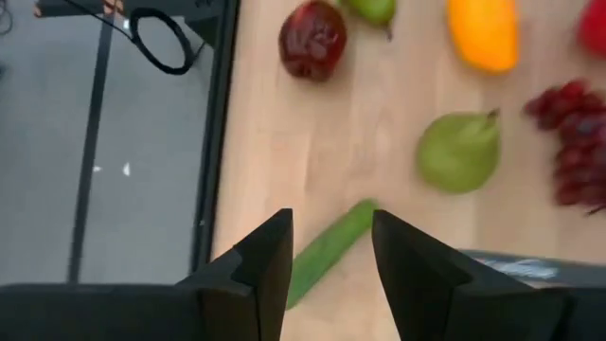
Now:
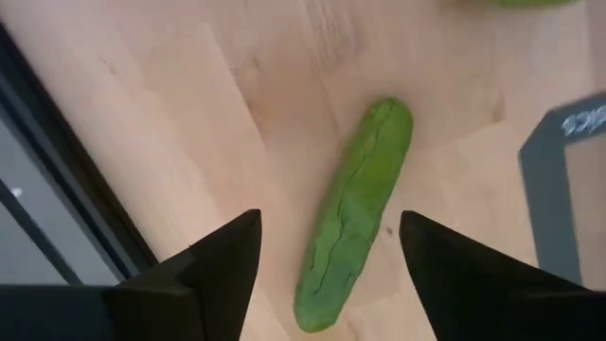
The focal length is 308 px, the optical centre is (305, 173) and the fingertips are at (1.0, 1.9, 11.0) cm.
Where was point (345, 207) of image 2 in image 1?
[326, 240]
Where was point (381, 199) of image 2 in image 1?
[345, 244]
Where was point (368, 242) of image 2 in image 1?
[330, 263]
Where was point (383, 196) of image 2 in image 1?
[344, 244]
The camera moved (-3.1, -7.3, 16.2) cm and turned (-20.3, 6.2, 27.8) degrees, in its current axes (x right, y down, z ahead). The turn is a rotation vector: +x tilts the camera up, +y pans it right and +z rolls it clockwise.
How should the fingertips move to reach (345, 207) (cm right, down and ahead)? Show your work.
In image 1: (326, 240)
Lens distortion: small
Without the rotation = (326, 240) rotated by (20.3, -6.2, -27.8) degrees = (296, 124)
Shift in y = 124 - 207 = -83 px
Pixels from centre = 124 - 173 = -49 px
Depth = (focal length * move down - pixels from centre * move ahead) / shift = (308 * (-7.3) - (-49) * 16.2) / (-83) = (-2248.4 - (-793.8)) / (-83) = -1454.6 / (-83) = 17.5 cm
Right of the camera = (x - centre x) * depth / focal length = (345 - 305) * 17.5 / 308 = 2.3 cm
Down from the camera = (y - centre y) * depth / focal length = (207 - 173) * 17.5 / 308 = 1.9 cm
Offset = (right, down, depth) - fingertips = (2.3, 1.9, 17.5) - (1.0, 1.9, 11.0) = (1.3, 0.0, 6.5) cm
Would the fingertips close on that exact spot? no
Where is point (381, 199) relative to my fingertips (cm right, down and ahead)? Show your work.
In image 1: (345, 244)
Lens distortion: small
Without the rotation = (345, 244) rotated by (20.3, -6.2, -27.8) degrees = (314, 119)
Shift in y = 119 - 199 = -80 px
Pixels from centre = 119 - 173 = -54 px
Depth = (focal length * move down - pixels from centre * move ahead) / shift = (308 * (-7.3) - (-54) * 16.2) / (-80) = (-2248.4 - (-874.8)) / (-80) = -1373.6 / (-80) = 17.2 cm
Right of the camera = (x - centre x) * depth / focal length = (381 - 305) * 17.2 / 308 = 4.2 cm
Down from the camera = (y - centre y) * depth / focal length = (199 - 173) * 17.2 / 308 = 1.5 cm
Offset = (right, down, depth) - fingertips = (4.2, 1.5, 17.2) - (1.0, 1.9, 11.0) = (3.2, -0.4, 6.2) cm
Would the fingertips close on that exact spot? no
